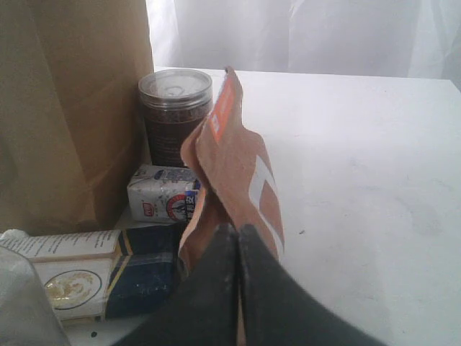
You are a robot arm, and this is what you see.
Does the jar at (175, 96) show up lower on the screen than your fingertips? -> No.
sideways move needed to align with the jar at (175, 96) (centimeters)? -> It's 5.1 cm to the left.
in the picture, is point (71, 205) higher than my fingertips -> Yes.
